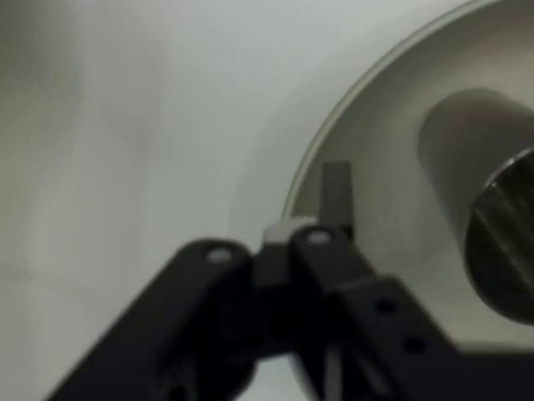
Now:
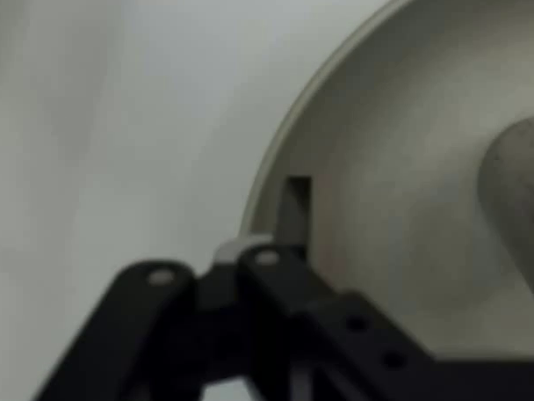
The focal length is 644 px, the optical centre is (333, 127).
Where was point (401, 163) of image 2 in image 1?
[404, 186]
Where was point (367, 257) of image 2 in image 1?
[385, 267]
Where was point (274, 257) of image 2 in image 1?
on the gripper
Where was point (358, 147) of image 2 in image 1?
[366, 178]
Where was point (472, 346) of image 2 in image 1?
[484, 331]
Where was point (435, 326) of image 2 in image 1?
[450, 318]
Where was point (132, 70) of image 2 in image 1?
[174, 137]
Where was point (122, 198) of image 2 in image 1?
[177, 241]
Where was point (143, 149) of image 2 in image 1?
[190, 199]
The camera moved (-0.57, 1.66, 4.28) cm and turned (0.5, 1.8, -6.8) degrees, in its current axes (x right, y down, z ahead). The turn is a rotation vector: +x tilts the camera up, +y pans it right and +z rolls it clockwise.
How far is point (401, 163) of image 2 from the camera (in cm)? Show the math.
Match in image 1: (404, 186)
Lens distortion: small
Corrected for the turn = (404, 186) rotated by (-0.5, -1.8, 6.8) degrees = (376, 198)
Parallax in y = 198 − 163 = 35 px
Pixels from centre = 198 − 127 = 71 px
Depth = (focal length × move down − pixels from centre × move ahead) / parallax = (644 × 1.66 − 71 × 4.28) / 35 = (1069.04 − 303.88) / 35 = 765.16 / 35 = 21.9 cm
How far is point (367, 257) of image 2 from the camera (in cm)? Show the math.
Match in image 1: (385, 267)
Lens distortion: small
Corrected for the turn = (385, 267) rotated by (-0.5, -1.8, 6.8) degrees = (348, 277)
Parallax in y = 277 − 257 = 20 px
Pixels from centre = 277 − 127 = 150 px
Depth = (focal length × move down − pixels from centre × move ahead) / parallax = (644 × 1.66 − 150 × 4.28) / 20 = (1069.04 − 642) / 20 = 427.04 / 20 = 21.4 cm
